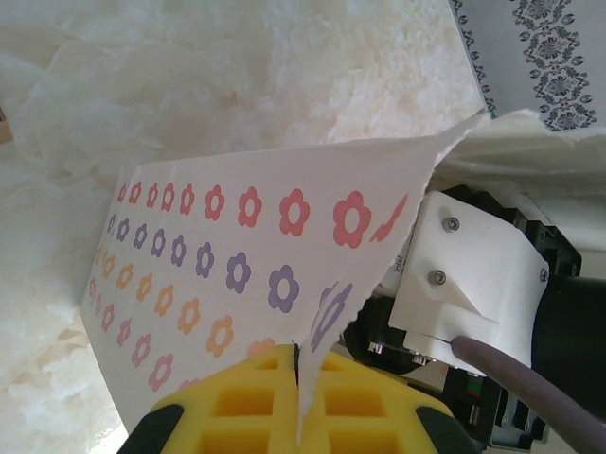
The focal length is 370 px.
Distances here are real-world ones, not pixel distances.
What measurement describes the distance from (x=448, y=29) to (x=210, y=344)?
0.562 metres

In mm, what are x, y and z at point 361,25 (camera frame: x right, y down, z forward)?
(74, -235, 424)

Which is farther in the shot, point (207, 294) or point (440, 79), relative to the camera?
point (440, 79)

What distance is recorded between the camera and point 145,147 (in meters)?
0.295

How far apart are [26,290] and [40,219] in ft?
0.163

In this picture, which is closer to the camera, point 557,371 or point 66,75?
point 557,371

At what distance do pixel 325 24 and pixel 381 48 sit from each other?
0.086m

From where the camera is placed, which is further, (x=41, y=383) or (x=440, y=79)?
(x=440, y=79)

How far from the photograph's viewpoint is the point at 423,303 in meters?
0.120

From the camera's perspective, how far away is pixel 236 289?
0.123 metres

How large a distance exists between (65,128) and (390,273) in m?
0.256

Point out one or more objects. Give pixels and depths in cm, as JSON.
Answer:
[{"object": "paper bag", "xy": [218, 255], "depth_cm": 13.7}]

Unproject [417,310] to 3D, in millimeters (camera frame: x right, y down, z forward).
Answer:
(39, 26, 121)

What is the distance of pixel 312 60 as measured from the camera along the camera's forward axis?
38.6 centimetres

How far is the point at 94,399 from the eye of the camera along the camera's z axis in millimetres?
278

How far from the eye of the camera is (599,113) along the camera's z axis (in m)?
0.545

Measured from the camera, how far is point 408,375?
0.171 m

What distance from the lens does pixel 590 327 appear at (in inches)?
5.23
